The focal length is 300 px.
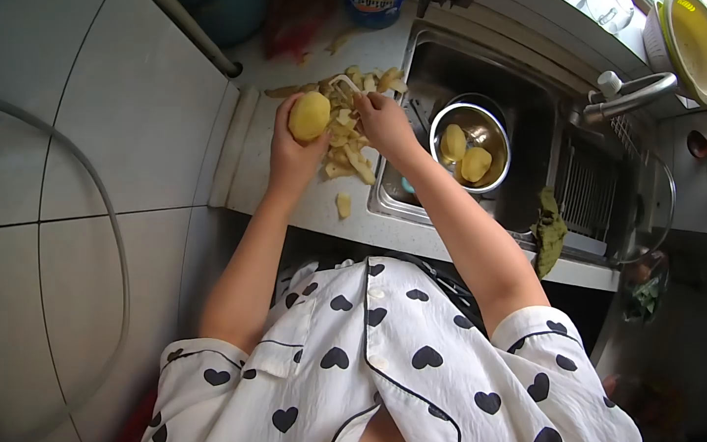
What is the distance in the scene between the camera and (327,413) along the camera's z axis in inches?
7.00

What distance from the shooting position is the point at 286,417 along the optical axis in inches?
7.15

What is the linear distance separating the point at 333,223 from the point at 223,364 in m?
0.345

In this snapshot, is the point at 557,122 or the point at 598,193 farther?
the point at 598,193

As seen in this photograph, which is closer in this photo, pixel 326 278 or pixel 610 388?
pixel 326 278

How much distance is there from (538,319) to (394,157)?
23.6 cm

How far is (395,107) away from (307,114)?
0.112 m

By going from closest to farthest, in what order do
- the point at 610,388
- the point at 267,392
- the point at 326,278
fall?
the point at 267,392 < the point at 326,278 < the point at 610,388

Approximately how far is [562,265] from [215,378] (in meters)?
0.702

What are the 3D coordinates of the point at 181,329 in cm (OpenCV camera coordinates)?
(-30.6, 19.7, 45.0)

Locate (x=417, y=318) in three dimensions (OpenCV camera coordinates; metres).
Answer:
(0.059, 0.092, 0.268)

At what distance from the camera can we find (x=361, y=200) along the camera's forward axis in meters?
0.550

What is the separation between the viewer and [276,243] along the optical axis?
0.384 m

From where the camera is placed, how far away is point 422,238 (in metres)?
0.557

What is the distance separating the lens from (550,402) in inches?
6.10

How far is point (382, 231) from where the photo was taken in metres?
0.555

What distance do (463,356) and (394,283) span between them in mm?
126

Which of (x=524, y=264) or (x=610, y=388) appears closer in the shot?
(x=524, y=264)

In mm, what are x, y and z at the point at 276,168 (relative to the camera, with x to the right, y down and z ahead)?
(-101, -68, 380)

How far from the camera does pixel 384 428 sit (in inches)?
7.08

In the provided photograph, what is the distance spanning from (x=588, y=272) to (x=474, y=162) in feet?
1.387

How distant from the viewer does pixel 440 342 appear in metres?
0.237

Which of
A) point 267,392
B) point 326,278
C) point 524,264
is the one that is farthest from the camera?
point 326,278
